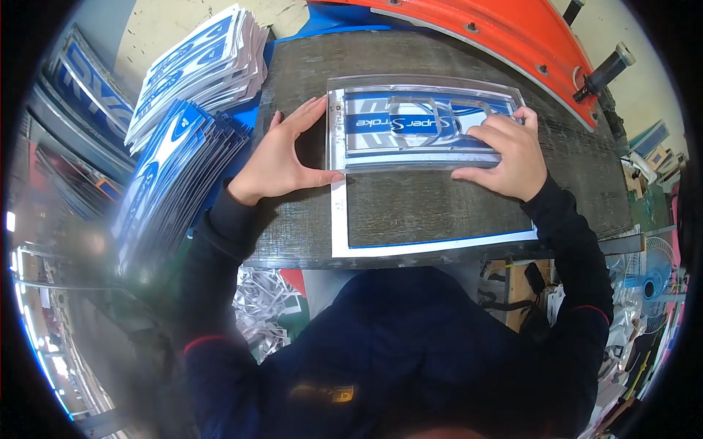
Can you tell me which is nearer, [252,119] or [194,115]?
[194,115]

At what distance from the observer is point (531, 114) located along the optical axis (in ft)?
0.612

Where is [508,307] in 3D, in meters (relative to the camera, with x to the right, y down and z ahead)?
(0.493, 0.286, 0.546)

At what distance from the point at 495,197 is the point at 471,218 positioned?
5.1 centimetres

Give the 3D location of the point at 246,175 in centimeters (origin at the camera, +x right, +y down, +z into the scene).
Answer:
(-12.6, -5.0, 24.3)

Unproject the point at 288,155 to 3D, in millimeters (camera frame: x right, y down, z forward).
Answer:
(-73, -72, 244)

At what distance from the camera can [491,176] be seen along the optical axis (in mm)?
235

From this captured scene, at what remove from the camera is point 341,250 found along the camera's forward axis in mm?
270

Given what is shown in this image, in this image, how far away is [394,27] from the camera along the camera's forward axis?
14.62 inches

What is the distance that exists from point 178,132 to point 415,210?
35.7 cm

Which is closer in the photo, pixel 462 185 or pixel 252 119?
pixel 462 185

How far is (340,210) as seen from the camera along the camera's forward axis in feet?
0.912

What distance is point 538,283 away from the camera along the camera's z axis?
51.6cm

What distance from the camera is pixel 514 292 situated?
0.536 metres

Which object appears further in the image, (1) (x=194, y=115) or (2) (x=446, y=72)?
(2) (x=446, y=72)

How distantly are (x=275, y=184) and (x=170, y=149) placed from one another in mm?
191

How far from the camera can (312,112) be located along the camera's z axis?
0.873ft

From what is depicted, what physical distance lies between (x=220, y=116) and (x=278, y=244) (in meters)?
0.266

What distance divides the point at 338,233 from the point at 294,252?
59mm

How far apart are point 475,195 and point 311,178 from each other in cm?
21.2

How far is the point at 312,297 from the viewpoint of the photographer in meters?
0.544
